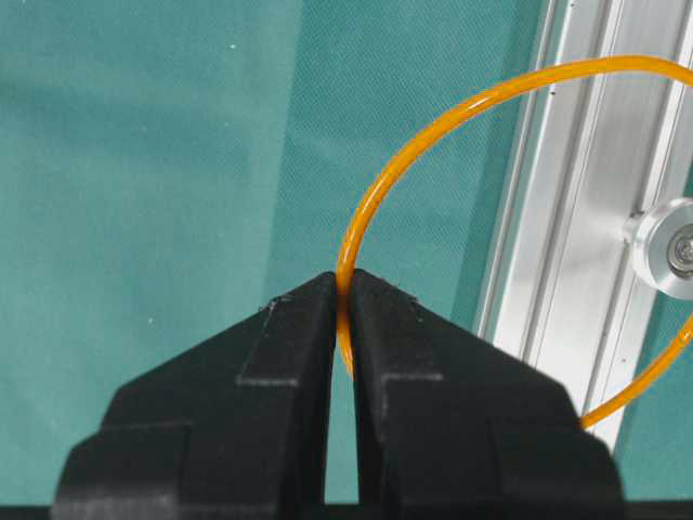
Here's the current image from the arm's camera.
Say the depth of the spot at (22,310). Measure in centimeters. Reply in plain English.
From the viewpoint of this photo, the spot at (22,310) is 28.0 cm away.
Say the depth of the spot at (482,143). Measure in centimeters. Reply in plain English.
From the viewpoint of this photo, the spot at (482,143) is 27.7 cm away.
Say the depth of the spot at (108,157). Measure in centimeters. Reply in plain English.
From the viewpoint of this photo, the spot at (108,157) is 26.8 cm away.
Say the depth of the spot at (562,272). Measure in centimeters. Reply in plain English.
From the viewpoint of this photo, the spot at (562,272) is 26.4 cm away.
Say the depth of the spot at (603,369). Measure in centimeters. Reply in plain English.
From the viewpoint of this photo, the spot at (603,369) is 27.6 cm away.
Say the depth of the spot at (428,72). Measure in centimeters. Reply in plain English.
From the viewpoint of this photo, the spot at (428,72) is 26.8 cm away.
